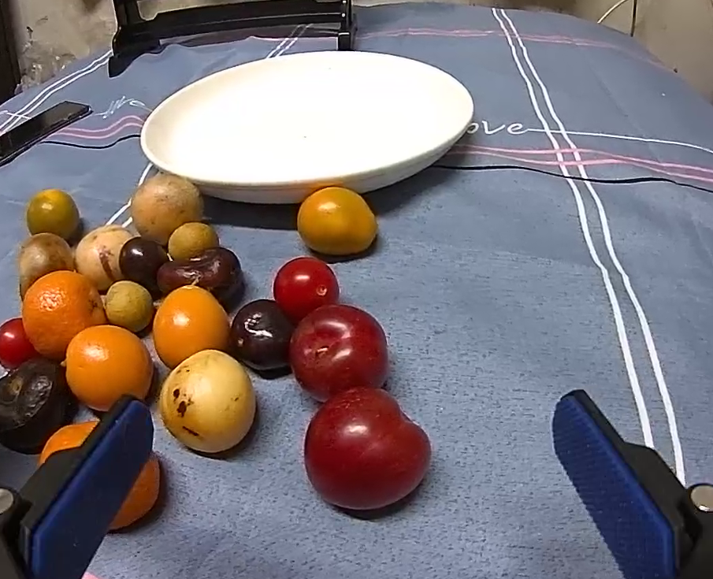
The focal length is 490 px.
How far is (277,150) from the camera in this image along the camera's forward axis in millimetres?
349

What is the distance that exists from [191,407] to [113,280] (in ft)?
0.391

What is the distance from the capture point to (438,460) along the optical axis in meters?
0.171

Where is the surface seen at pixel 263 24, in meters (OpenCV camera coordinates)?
(-0.133, -0.375, 0.605)

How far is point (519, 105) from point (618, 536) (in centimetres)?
39.6

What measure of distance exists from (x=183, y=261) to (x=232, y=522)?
128mm

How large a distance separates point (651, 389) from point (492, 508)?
0.089m

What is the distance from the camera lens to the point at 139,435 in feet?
0.330

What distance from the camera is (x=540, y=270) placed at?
0.797 feet

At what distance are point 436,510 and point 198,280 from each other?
0.145 metres

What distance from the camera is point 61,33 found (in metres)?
1.283

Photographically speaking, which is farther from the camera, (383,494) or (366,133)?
(366,133)

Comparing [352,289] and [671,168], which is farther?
[671,168]

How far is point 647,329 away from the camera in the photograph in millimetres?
205

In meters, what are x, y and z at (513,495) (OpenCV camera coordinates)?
(0.056, 0.075, 0.157)

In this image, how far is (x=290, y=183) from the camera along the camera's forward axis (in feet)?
0.848

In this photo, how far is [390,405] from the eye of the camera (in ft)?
0.505

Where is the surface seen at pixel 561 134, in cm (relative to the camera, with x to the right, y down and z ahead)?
(16.4, -12.2, 34.8)

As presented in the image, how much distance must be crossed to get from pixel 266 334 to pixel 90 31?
63.89 inches

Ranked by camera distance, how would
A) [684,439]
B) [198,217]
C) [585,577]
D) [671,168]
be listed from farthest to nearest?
[671,168], [198,217], [684,439], [585,577]

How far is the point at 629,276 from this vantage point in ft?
0.770

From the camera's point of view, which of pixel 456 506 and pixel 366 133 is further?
pixel 366 133

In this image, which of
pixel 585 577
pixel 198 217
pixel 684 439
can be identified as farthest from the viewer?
pixel 198 217
